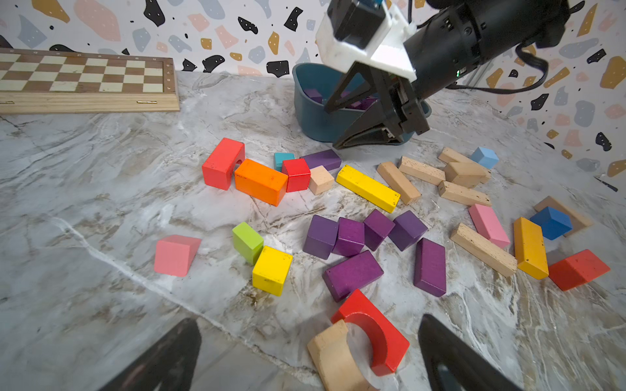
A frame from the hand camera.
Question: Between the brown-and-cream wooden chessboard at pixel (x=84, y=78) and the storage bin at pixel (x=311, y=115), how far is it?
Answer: ~32.8 centimeters

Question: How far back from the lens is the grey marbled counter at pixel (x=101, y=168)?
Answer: ~26.1 centimeters

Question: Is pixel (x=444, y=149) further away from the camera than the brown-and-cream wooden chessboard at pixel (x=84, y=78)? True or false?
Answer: true

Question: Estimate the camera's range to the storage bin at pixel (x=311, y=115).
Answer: ~34.6 centimeters

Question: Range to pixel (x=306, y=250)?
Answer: ~24.3 centimeters

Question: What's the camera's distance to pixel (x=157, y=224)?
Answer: ~23.2 centimeters

